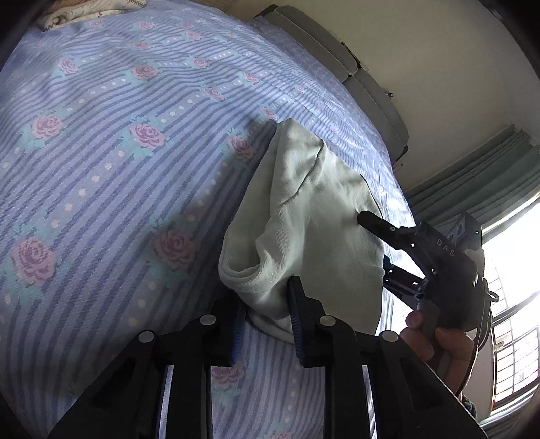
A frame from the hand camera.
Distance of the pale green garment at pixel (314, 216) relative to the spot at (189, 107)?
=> 122 mm
